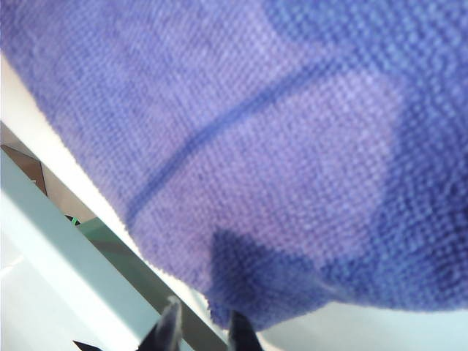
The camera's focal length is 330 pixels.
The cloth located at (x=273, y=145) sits 2.0 inches from the gripper's fingertips.
